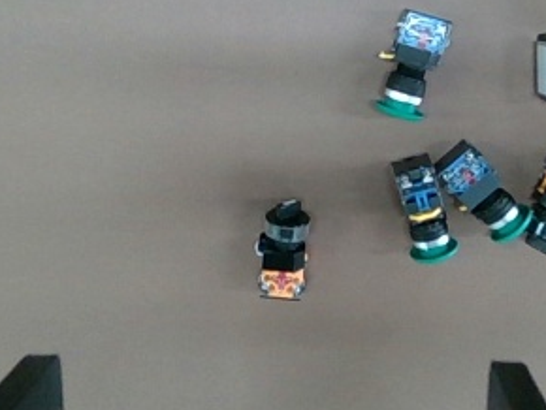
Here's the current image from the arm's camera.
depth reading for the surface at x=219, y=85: 55.3 cm
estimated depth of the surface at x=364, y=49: 53.7 cm
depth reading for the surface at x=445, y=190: 57.2 cm
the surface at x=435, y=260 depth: 56.3 cm
